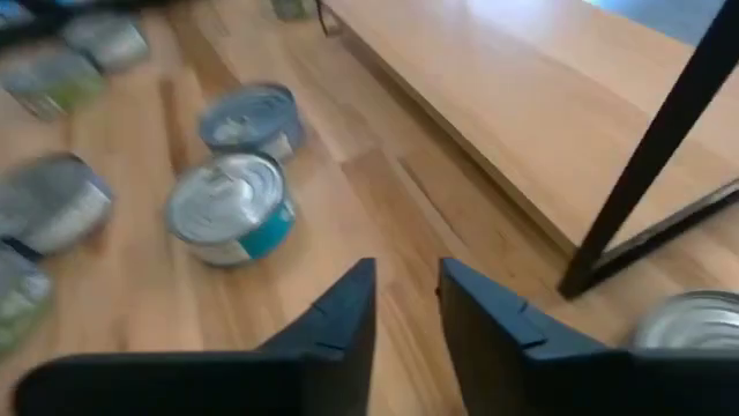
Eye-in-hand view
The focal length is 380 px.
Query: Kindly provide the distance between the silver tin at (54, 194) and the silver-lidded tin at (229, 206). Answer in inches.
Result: 5.9 inches.
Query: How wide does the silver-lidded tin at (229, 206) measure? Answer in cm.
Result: 8.0 centimetres.
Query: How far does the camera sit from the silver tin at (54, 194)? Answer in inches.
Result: 11.2 inches.
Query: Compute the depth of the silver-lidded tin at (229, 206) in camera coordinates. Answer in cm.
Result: 25.4 centimetres.
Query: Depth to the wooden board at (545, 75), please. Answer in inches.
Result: 11.1 inches.
